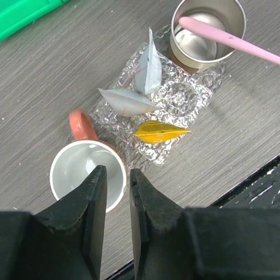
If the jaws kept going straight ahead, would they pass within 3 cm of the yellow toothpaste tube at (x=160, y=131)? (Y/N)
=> N
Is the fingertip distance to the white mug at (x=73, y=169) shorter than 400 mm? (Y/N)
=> Y
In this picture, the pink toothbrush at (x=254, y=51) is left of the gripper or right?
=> Right
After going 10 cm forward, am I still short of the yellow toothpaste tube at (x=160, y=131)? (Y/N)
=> N
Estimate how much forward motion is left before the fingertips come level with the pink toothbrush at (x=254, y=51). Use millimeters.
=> 141 mm
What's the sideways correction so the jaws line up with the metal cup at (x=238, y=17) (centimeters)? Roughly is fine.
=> Right 13 cm
